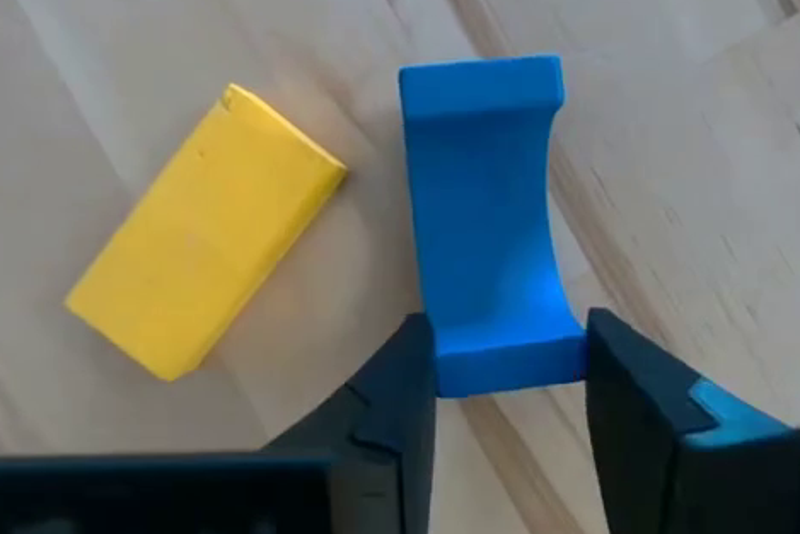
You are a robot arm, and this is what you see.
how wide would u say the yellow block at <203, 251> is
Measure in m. Roughly 0.031m
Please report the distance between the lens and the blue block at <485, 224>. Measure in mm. Roughly 106mm
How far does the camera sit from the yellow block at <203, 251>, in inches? Roughly 4.6in
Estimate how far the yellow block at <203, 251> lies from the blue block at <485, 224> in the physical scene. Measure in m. Roughly 0.060m
